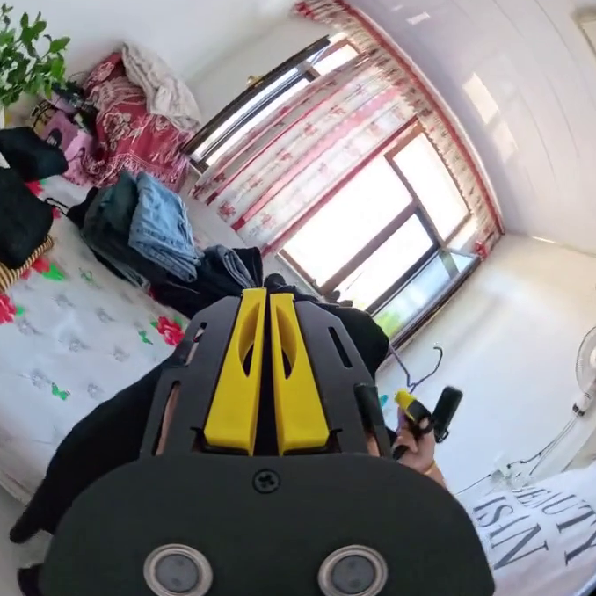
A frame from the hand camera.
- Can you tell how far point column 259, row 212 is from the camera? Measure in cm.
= 238.3
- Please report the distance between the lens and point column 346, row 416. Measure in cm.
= 6.9
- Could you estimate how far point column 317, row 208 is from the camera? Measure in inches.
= 99.3
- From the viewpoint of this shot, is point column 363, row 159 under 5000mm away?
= yes
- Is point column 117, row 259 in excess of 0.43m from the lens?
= yes
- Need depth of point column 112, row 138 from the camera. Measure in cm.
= 93.9
